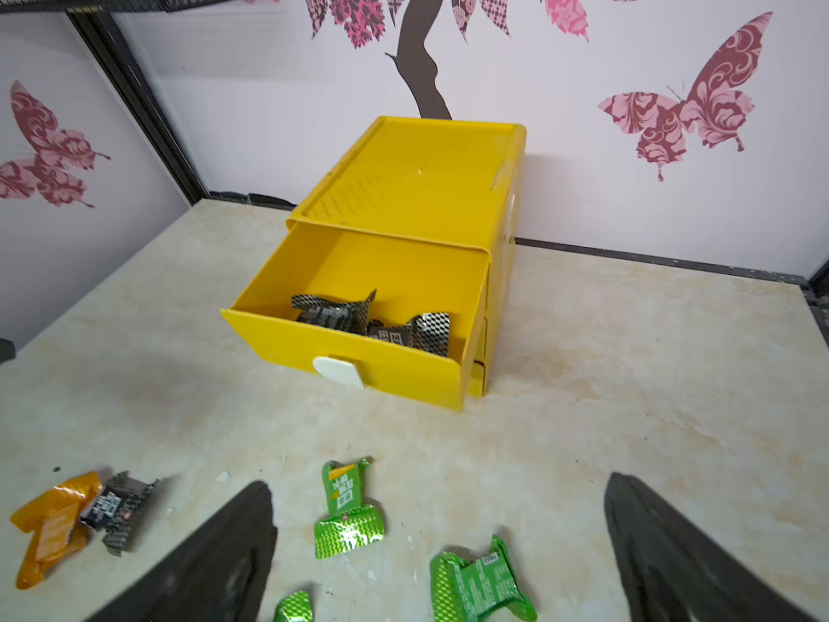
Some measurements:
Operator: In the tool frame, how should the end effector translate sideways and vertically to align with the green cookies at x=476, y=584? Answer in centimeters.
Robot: It's 2.9 centimeters right and 25.6 centimeters down.
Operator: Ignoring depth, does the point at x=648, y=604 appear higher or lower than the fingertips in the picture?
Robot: In the picture, the point at x=648, y=604 appears lower than the fingertips.
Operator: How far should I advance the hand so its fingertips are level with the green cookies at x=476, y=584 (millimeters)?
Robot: Still 106 millimeters.
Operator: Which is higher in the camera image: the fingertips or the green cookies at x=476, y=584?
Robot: The fingertips are higher in the camera image.
